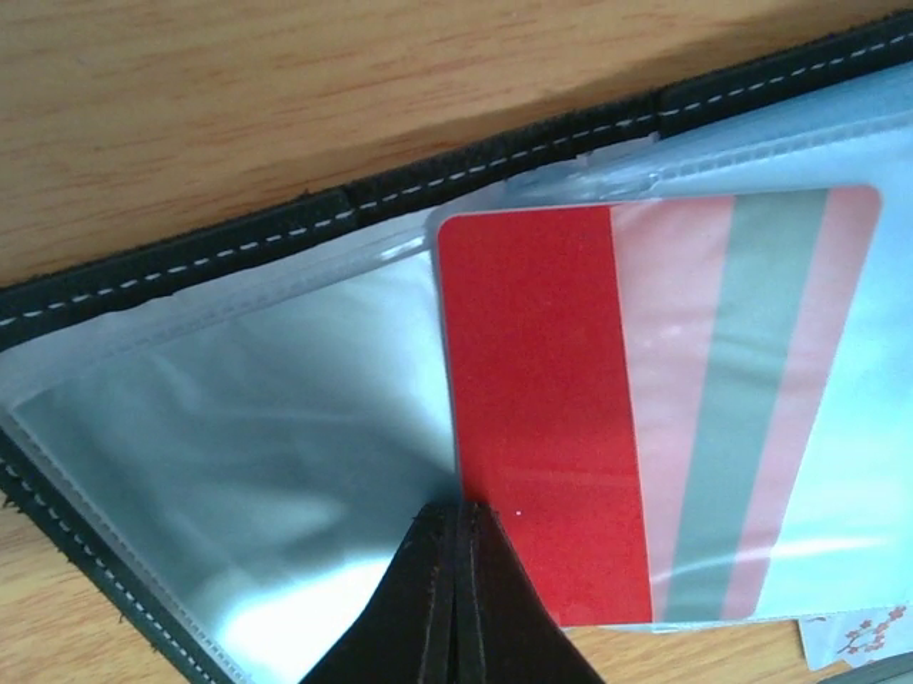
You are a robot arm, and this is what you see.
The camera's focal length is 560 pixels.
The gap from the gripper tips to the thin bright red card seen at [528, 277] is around two inches.
